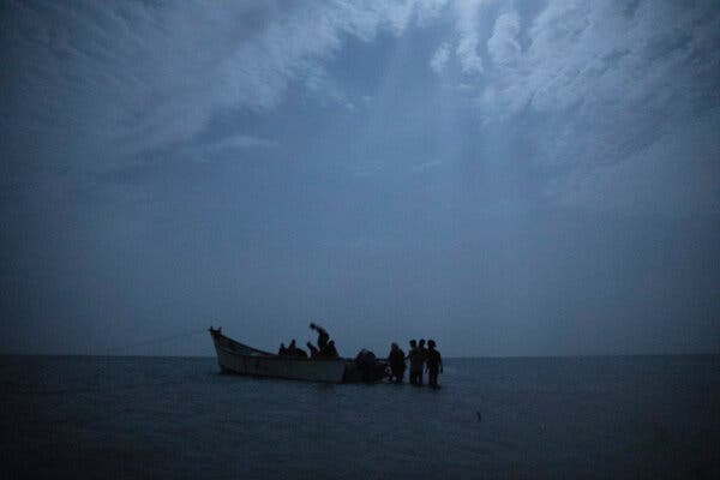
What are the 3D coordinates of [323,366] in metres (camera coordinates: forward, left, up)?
(22.52, 1.93, -6.67)

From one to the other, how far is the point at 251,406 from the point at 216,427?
4158mm

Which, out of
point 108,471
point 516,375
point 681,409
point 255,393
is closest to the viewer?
point 108,471

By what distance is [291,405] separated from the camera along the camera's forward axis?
48.0 ft

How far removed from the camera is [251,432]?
9.49m

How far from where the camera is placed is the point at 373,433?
31.6 ft

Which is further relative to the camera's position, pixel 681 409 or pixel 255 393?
pixel 255 393

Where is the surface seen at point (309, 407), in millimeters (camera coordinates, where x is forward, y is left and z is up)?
(14062, 1677, -5505)

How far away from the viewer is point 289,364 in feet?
79.5

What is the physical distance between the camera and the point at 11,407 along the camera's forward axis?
1296 cm

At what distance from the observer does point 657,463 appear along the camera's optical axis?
734 centimetres

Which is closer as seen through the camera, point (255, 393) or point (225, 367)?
point (255, 393)

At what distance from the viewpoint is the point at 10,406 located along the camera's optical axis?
13242 mm

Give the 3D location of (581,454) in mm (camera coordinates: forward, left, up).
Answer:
(7895, -4087, -3954)

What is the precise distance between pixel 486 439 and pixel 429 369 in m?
12.1

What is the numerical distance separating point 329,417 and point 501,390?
13.2m

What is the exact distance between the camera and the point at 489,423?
37.0ft

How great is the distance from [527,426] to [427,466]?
502 cm

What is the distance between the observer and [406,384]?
75.0 ft

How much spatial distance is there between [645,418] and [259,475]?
11.5m

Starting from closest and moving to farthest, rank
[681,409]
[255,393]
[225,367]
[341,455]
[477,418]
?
[341,455], [477,418], [681,409], [255,393], [225,367]

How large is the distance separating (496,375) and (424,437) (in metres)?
37.3

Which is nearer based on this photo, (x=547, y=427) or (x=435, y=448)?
(x=435, y=448)
